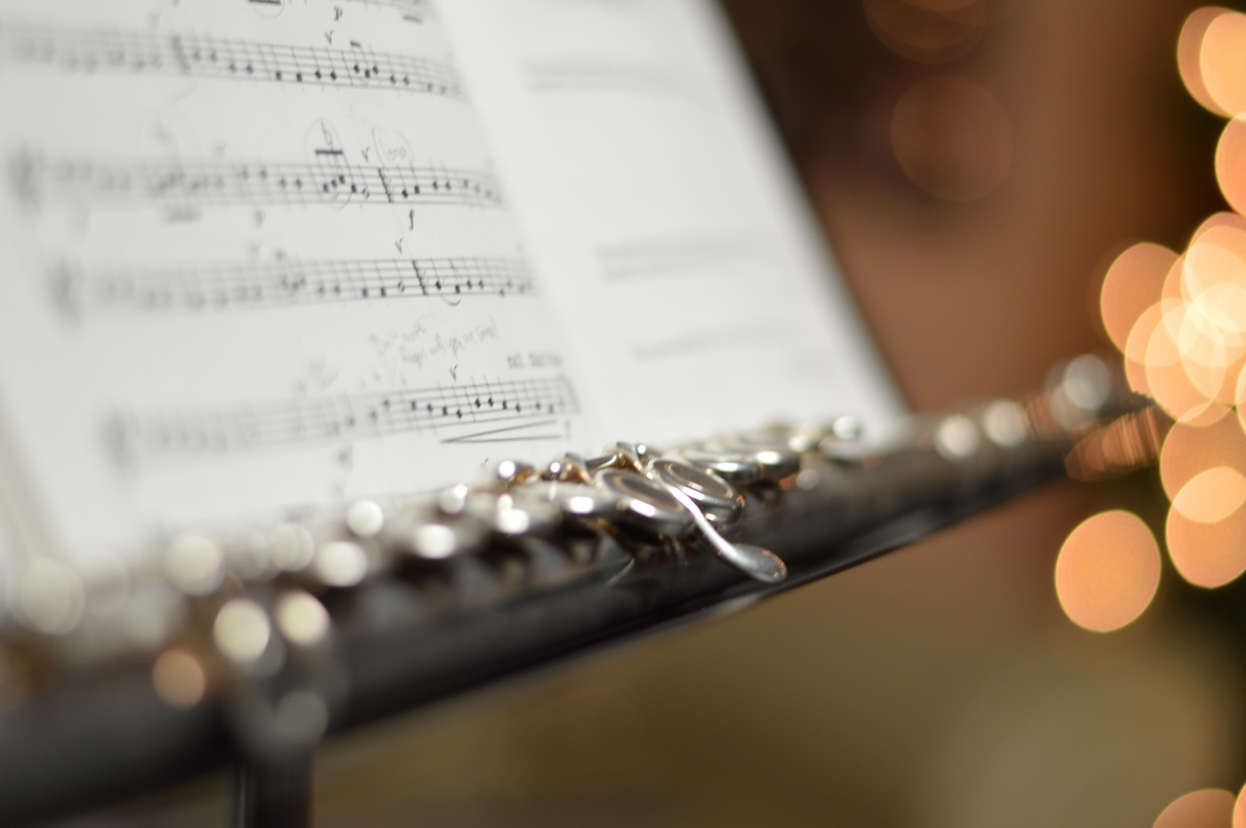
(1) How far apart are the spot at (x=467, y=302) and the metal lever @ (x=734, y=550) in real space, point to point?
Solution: roughly 8 centimetres
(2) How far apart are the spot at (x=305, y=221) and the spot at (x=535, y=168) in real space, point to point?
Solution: roughly 7 centimetres
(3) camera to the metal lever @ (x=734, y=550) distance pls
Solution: roughly 18 centimetres
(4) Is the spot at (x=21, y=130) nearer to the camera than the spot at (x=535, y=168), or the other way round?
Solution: the spot at (x=21, y=130)
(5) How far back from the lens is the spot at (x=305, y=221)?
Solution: roughly 20 centimetres
